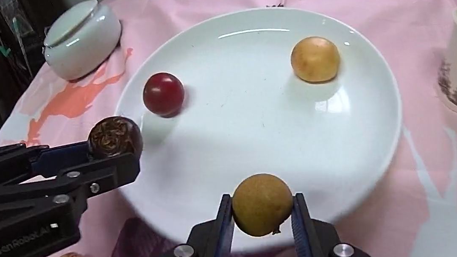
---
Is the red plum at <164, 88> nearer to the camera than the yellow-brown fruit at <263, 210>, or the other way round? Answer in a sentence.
That would be the yellow-brown fruit.
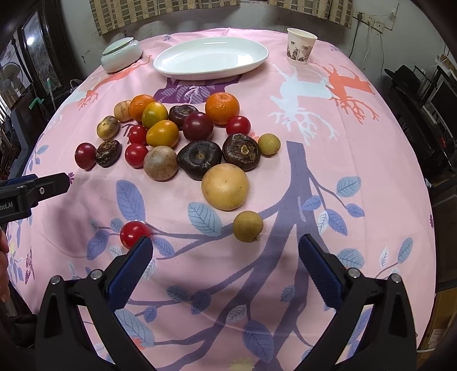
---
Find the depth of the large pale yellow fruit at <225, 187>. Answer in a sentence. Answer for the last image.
It's roughly 15.8 centimeters from the lens.
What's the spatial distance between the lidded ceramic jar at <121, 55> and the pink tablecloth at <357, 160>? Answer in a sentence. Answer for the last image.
The distance is about 60.5 centimeters.
